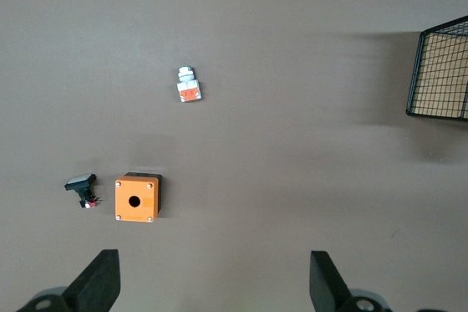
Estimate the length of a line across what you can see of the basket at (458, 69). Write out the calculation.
Actual size ≈ 16.0 cm
Edge pixels: (452, 21), (452, 119)
Size in pixels = 119 − 21 = 98 px
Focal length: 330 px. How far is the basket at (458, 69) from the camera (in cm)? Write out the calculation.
Depth = focal length × actual size ÷ size in pixels = 330 × 16.0 ÷ 98 = 53.9 cm
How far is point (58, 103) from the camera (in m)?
0.63
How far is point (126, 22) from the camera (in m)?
0.60
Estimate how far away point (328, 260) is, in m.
0.14
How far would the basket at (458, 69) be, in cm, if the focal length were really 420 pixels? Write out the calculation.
Depth = focal length × actual size ÷ size in pixels = 420 × 16.0 ÷ 98 = 68.6 cm
